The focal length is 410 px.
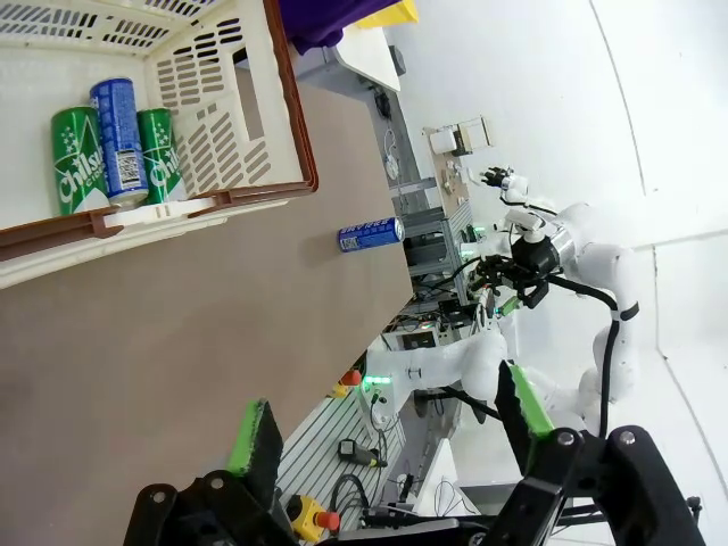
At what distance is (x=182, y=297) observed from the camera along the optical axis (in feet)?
1.53

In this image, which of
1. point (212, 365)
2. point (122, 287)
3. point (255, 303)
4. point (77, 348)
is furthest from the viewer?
point (255, 303)

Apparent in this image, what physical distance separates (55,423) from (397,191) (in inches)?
97.88

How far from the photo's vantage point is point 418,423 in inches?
138.75

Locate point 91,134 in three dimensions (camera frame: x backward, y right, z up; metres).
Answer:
(-0.316, -0.259, 0.139)

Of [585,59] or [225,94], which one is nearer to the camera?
[225,94]

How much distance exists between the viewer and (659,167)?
3335mm

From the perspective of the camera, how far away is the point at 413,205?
3662mm

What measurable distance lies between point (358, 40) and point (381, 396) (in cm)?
111.1

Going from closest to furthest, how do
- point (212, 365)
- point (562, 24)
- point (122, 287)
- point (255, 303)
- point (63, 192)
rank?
point (63, 192), point (122, 287), point (212, 365), point (255, 303), point (562, 24)

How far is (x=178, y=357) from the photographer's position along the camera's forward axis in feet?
1.46

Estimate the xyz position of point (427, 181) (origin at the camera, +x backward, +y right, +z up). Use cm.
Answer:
(-266.5, 41.9, 65.8)

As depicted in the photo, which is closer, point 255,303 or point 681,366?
point 255,303

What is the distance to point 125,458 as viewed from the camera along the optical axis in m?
0.35

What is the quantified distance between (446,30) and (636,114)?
2166 mm

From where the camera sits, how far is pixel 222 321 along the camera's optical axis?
1.713 feet

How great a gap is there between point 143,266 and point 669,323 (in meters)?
4.95

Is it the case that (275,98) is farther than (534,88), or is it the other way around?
(534,88)

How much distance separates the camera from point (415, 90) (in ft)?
13.66

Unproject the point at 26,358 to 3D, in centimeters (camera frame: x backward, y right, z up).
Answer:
(-27.6, -30.2, -7.0)

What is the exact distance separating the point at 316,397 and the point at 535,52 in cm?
417.9

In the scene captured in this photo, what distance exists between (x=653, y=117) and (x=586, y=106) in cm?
74.1

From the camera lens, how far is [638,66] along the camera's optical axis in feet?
10.10
